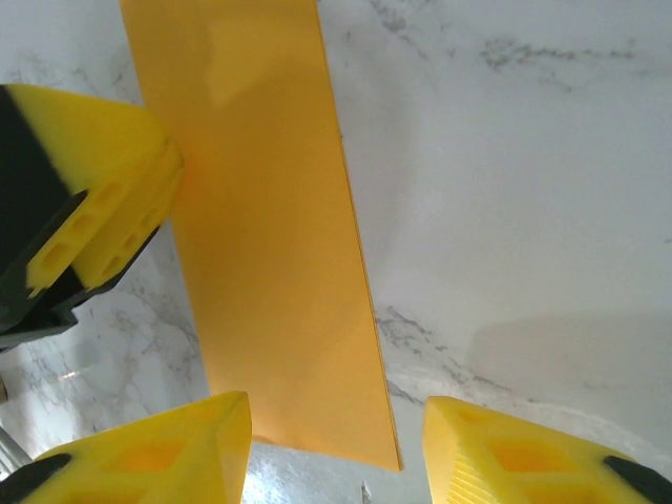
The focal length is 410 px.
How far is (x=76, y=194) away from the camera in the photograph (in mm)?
110

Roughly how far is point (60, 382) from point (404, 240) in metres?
0.357

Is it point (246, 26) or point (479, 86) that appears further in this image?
point (246, 26)

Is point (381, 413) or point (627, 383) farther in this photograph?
point (381, 413)

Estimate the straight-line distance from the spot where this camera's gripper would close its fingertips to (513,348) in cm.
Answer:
4.9

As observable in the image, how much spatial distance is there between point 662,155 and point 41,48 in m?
0.310

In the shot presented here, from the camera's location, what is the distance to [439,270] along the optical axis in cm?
11.5

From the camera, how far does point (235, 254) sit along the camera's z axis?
0.168 metres

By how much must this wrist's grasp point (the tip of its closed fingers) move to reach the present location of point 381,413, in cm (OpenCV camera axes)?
(1.5, 1.6, 4.4)

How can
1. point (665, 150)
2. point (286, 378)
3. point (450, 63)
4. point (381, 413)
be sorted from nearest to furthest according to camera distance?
point (665, 150) < point (450, 63) < point (381, 413) < point (286, 378)

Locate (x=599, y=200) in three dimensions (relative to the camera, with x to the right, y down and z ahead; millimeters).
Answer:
(57, -12, 89)

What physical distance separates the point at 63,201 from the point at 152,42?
4.02 inches

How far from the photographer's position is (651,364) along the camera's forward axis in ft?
0.291

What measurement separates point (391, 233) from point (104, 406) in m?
0.275

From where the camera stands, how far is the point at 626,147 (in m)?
0.084

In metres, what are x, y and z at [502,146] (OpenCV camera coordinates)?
(0.040, -0.026, 0.099)

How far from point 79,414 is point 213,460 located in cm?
33.5

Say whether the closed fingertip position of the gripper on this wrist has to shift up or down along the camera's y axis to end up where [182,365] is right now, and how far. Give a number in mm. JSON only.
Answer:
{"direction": "down", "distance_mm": 21}

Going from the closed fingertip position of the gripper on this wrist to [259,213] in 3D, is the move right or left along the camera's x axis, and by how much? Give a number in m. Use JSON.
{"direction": "left", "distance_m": 0.029}

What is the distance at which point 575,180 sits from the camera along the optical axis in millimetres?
91

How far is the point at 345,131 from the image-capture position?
12.5cm

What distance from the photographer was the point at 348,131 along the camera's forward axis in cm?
12.4

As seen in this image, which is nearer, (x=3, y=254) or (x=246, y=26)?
(x=3, y=254)

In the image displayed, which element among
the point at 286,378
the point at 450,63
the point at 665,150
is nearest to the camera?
the point at 665,150

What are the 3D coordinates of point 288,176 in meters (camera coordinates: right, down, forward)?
(-0.016, -0.027, 0.143)

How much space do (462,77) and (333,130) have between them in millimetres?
42

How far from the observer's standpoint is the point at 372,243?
0.127 meters
